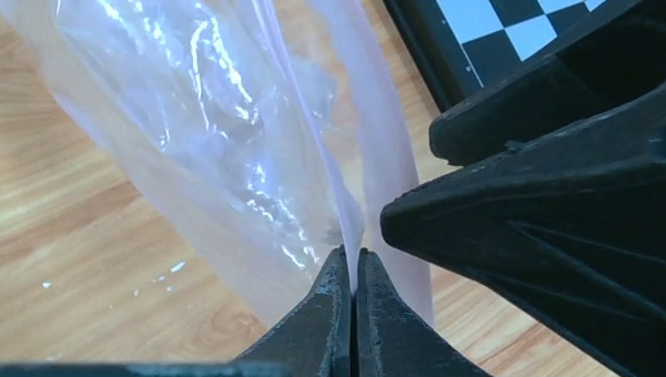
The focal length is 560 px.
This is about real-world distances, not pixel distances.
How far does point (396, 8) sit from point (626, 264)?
1.057 feet

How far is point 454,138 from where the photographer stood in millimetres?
152

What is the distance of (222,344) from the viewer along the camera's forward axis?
0.320m

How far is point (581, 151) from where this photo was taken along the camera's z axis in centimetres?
9.0

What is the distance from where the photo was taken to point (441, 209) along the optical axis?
0.381 feet

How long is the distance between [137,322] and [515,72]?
26.1 cm

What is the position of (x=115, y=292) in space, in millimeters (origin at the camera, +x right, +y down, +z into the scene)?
(-122, 59, 319)

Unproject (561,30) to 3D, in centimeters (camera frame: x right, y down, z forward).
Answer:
(15.7, -10.9, 37.5)

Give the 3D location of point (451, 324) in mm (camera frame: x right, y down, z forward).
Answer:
(75, 86, 345)

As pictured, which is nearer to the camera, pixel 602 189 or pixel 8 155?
pixel 602 189

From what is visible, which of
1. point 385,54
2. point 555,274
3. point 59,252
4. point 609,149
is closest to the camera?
point 609,149

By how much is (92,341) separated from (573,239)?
0.282m

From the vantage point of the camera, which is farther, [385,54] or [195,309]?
[385,54]

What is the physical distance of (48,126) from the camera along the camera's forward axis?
338mm

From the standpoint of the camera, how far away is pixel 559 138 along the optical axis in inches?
3.86

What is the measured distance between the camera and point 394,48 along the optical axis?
39.2 centimetres

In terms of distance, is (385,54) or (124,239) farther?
(385,54)

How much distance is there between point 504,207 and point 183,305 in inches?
10.01

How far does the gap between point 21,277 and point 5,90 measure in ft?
0.369

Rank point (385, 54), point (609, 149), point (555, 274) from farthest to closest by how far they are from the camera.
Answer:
1. point (385, 54)
2. point (555, 274)
3. point (609, 149)

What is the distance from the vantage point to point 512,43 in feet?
1.196

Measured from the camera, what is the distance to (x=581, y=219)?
10.0cm

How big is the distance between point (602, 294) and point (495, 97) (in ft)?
0.176
